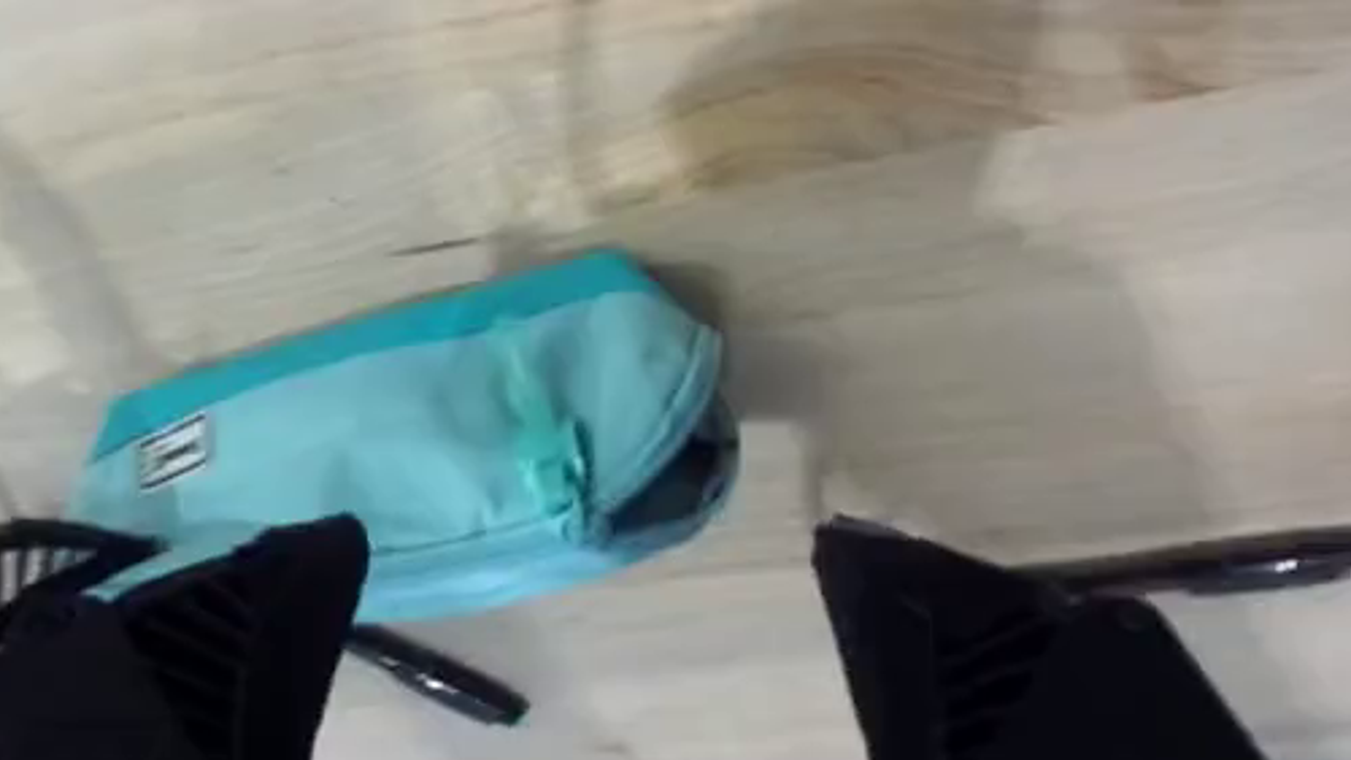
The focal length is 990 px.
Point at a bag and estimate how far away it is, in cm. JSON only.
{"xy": [498, 417], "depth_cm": 28.5}
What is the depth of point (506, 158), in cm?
31.6
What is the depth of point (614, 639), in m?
0.382
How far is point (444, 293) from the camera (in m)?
0.338
